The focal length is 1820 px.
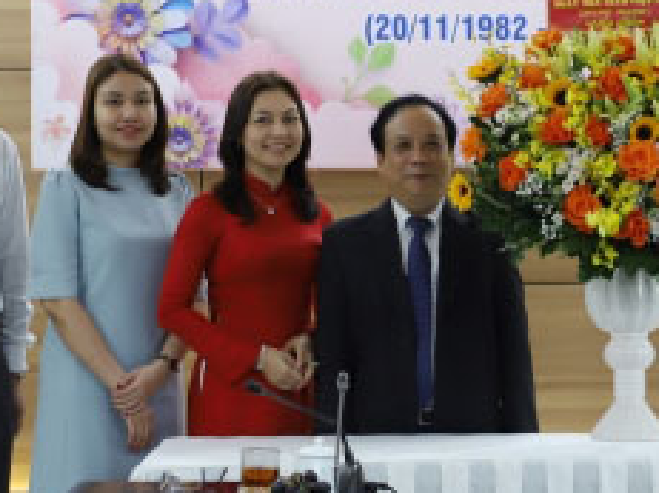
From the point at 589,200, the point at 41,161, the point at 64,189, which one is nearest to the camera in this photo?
the point at 589,200

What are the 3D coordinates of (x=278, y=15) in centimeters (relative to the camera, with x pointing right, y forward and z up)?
(-16, 571, 72)

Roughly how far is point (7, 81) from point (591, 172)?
282 centimetres

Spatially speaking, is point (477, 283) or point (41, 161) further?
point (41, 161)

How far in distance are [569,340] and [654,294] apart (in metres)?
2.03

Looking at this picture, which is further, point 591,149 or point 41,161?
point 41,161

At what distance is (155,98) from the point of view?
14.4 feet

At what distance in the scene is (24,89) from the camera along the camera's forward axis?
595 centimetres

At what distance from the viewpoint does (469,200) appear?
371 cm

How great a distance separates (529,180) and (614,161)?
18cm

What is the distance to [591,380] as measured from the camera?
580 centimetres

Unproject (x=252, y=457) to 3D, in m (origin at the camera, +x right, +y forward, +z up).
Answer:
(-0.13, 3.04, -0.35)

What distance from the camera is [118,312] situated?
14.3 ft

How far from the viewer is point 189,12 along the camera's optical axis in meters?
5.73

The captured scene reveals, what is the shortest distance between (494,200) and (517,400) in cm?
57

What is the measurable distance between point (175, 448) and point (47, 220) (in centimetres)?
75

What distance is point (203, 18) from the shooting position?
5721 millimetres

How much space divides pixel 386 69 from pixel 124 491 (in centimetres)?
250

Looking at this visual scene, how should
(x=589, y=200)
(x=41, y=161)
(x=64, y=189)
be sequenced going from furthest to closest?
(x=41, y=161), (x=64, y=189), (x=589, y=200)

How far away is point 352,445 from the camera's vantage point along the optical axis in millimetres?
3724

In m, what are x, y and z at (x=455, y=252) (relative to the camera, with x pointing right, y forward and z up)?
(0.28, 4.08, -0.01)

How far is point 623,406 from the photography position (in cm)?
379
